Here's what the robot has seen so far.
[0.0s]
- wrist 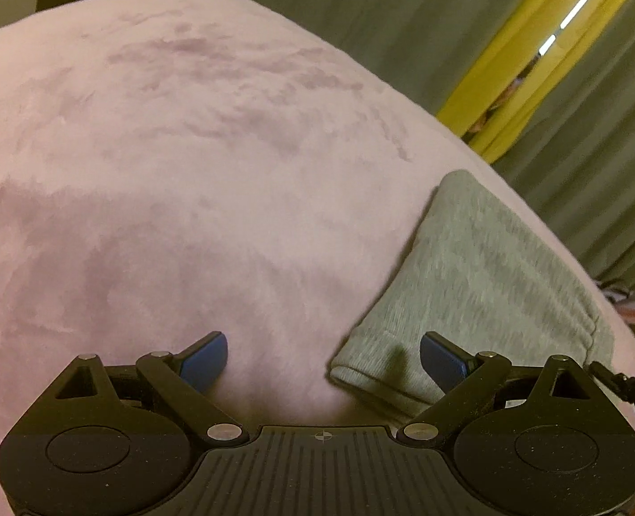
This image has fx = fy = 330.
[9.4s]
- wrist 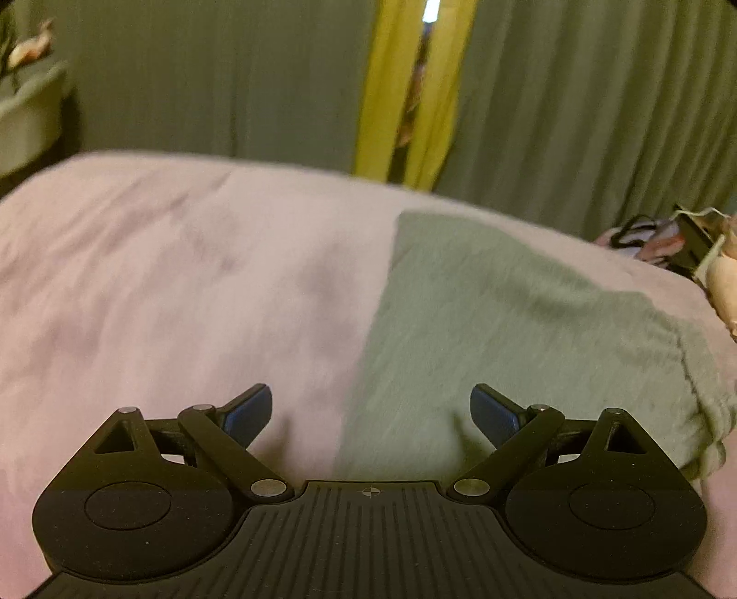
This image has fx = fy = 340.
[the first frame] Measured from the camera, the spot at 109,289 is 15.9 centimeters away.
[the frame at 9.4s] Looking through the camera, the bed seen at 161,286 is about 25.9 centimeters away.
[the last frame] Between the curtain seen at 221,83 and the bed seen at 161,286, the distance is 96.0 centimeters.
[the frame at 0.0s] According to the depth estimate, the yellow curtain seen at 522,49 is 78.7 centimeters from the camera.
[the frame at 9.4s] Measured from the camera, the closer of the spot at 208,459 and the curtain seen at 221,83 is the spot at 208,459.
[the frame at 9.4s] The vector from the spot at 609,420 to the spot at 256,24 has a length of 116.2 centimeters.
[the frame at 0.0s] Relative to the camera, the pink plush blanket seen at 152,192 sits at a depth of 20.4 centimeters.
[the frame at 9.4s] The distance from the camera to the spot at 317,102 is 93.5 centimeters.
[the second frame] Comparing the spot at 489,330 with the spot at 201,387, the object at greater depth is the spot at 489,330.
